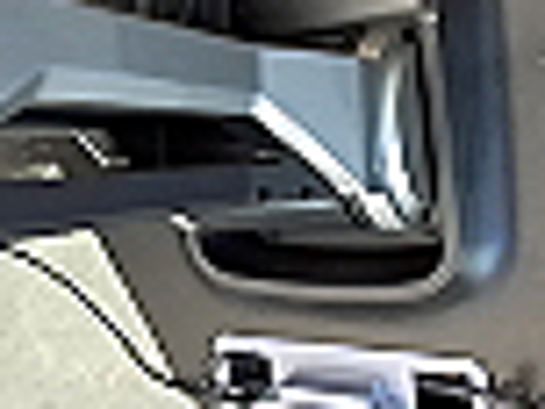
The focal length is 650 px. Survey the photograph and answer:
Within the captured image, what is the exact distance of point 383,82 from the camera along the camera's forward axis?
0.344 m

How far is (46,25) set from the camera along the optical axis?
0.628 feet

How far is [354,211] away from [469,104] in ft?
0.304

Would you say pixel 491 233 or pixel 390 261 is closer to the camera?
pixel 491 233

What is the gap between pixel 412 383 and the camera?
1.430ft

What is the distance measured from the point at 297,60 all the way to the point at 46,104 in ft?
0.433

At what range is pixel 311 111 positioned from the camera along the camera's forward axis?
31.9 centimetres

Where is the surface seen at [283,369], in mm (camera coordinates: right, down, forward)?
(9, 125, 504)

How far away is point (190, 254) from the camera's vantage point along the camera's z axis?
0.534 metres

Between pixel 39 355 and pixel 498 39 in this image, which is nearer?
pixel 498 39

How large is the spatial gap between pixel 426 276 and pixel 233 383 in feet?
0.688

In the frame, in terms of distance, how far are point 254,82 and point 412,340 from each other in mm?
226

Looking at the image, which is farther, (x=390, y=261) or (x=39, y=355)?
(x=39, y=355)

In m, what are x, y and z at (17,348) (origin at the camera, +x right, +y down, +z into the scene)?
(-0.468, 0.264, 1.264)

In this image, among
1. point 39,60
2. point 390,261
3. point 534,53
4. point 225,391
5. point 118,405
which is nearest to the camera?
point 39,60

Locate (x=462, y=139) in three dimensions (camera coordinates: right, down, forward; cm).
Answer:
(11.1, -3.8, 37.1)

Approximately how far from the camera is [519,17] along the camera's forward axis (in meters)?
0.362

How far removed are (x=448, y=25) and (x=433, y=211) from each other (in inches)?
4.36

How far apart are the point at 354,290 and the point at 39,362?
97.4cm

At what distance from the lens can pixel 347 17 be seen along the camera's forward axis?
461 millimetres

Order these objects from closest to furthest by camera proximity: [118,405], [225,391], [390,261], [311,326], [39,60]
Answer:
[39,60] < [390,261] < [311,326] < [225,391] < [118,405]

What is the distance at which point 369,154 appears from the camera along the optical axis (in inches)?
13.67

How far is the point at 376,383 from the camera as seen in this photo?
0.454 metres
